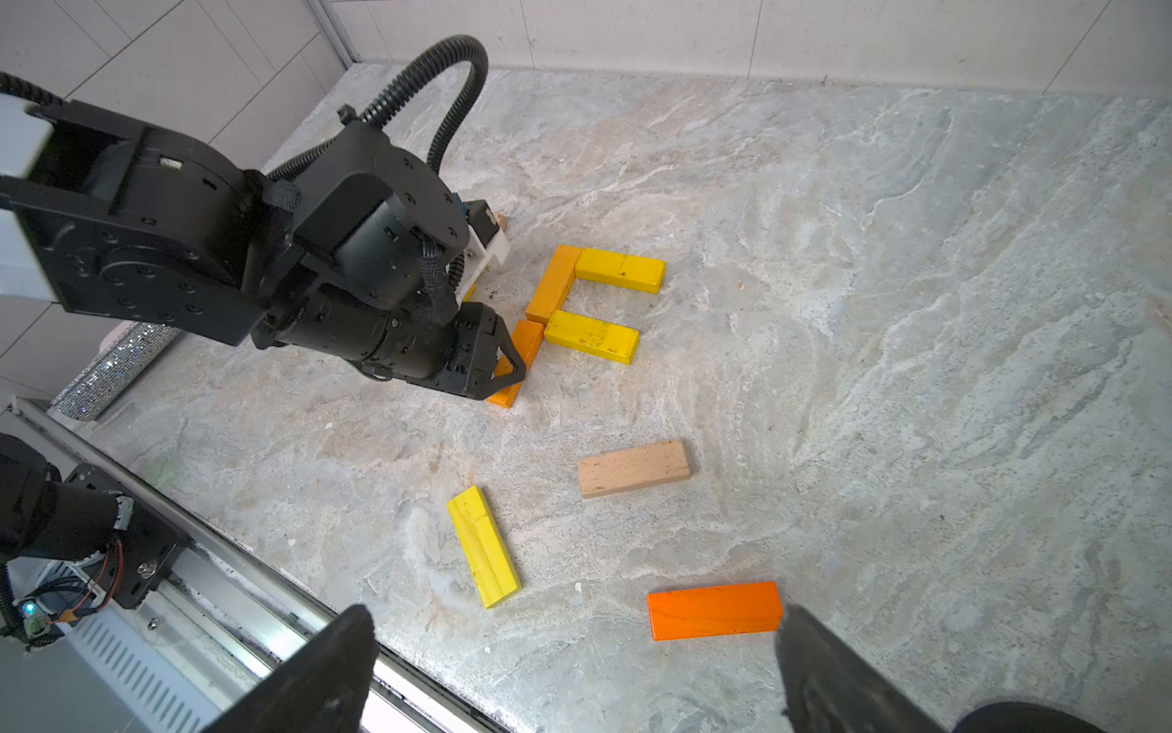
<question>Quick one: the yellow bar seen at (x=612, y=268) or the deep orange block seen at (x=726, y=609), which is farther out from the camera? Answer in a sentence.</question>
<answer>Between the deep orange block seen at (x=726, y=609) and the yellow bar seen at (x=612, y=268), the more distant from the lens is the yellow bar.</answer>
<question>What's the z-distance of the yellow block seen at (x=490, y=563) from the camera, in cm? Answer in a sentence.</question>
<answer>From the viewpoint of this photo, the yellow block seen at (x=490, y=563) is 32.9 cm away.</answer>
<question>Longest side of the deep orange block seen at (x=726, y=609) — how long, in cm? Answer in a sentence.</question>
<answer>The length of the deep orange block seen at (x=726, y=609) is about 9.0 cm.</answer>
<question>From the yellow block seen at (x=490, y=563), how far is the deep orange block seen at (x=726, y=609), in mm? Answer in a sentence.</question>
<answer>The 3D distance between the yellow block seen at (x=490, y=563) and the deep orange block seen at (x=726, y=609) comes to 179 mm.</answer>
